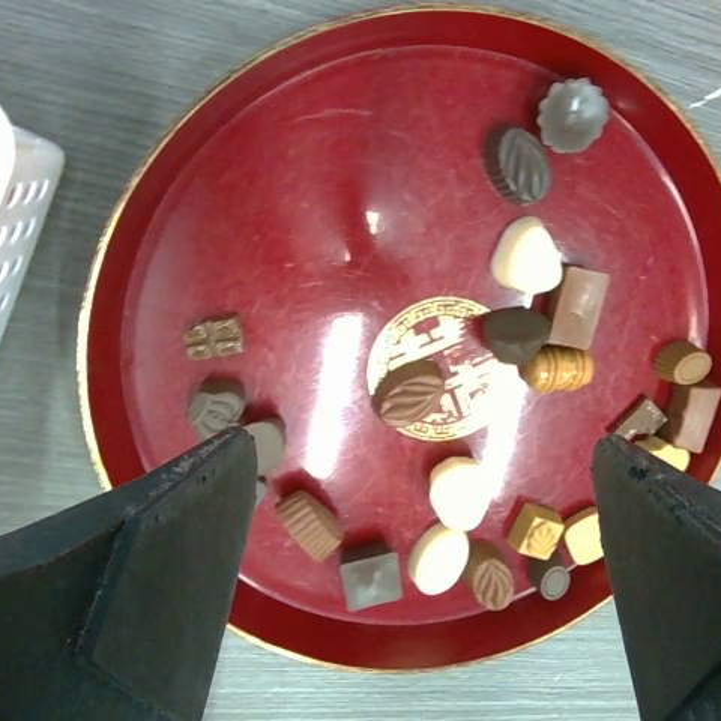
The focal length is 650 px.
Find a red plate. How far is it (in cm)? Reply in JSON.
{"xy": [311, 217], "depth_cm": 27.5}
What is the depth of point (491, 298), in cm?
30.2
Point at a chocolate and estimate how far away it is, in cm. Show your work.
Position in the image: (576, 307)
Edges: (564, 344), (586, 271)
Span in the image = sqrt((586 - 564)^2 + (344 - 271)^2) = 76 px
Physical span: about 3.5 cm
Distance = focal length * physical span / span in the image = 650 * 3.5 / 76 = 29.9 cm
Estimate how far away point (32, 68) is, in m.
0.240
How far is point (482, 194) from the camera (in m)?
0.288
